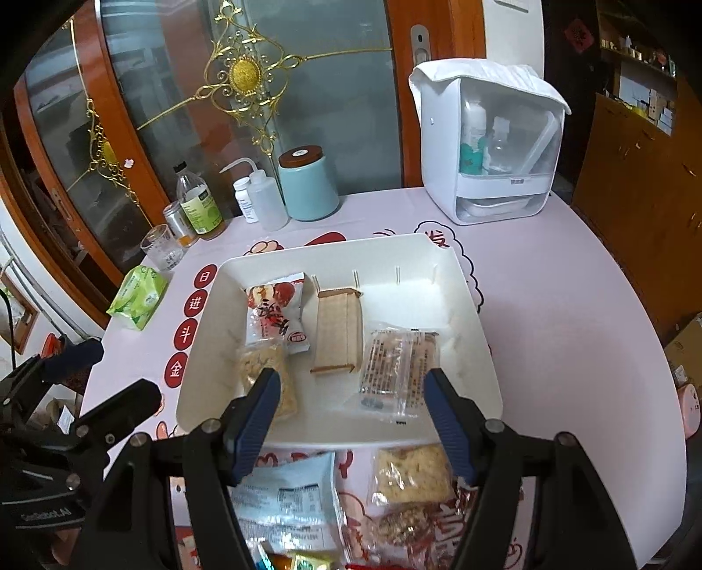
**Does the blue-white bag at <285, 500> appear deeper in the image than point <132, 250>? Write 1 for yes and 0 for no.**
0

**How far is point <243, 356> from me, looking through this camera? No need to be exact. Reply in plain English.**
Along the camera's viewing axis, point <243, 356> is 30 cm out.

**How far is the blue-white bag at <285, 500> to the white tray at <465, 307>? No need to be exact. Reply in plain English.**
Measured point to point, the blue-white bag at <285, 500> and the white tray at <465, 307> are 27 cm apart.

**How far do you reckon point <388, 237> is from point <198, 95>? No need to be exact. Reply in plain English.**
A string stretched from point <388, 237> to point <198, 95> would measure 50 cm.

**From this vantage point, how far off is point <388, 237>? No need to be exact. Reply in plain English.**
The scene depth at point <388, 237> is 33 cm.

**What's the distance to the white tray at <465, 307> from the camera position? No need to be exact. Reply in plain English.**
The scene depth at the white tray at <465, 307> is 27 cm.

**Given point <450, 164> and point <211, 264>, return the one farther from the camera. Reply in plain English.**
From the camera's viewpoint, the farther of point <450, 164> and point <211, 264> is point <211, 264>.

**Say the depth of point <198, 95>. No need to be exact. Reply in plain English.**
The camera sees point <198, 95> at a depth of 36 cm.

